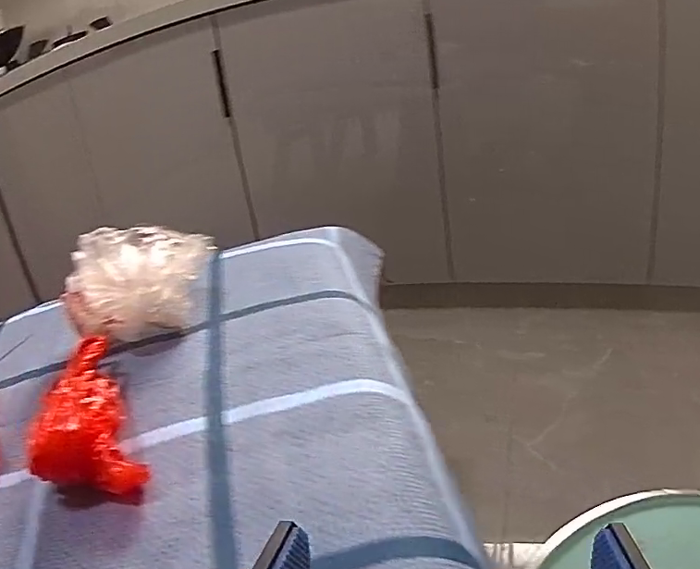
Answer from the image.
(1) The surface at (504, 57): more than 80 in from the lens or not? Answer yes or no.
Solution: no
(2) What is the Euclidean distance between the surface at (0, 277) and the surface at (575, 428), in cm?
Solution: Best guess: 168.0 cm.
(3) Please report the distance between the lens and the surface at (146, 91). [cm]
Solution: Roughly 118.2 cm from the viewpoint.
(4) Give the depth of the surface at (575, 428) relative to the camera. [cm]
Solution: The depth is 88.3 cm.
